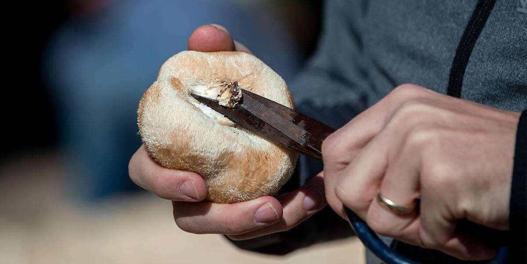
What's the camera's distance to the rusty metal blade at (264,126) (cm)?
33 cm
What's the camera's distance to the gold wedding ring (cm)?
26 cm
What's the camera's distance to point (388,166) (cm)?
26 cm
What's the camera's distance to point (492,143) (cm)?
25 cm
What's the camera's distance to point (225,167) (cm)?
32 cm
